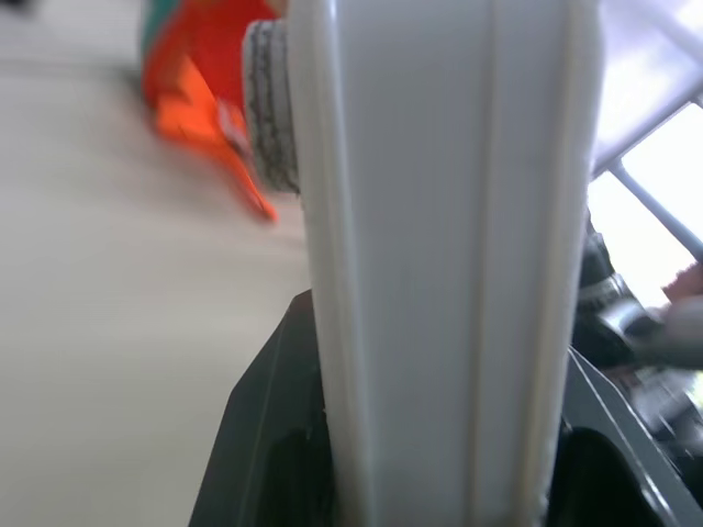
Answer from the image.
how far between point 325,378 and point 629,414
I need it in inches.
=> about 1.9 in
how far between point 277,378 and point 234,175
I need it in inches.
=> about 13.9 in
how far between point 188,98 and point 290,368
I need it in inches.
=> about 13.8 in
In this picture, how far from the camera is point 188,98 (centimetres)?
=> about 35.5 cm
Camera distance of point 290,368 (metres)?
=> about 0.066 m
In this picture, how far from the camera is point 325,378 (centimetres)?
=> about 5.8 cm
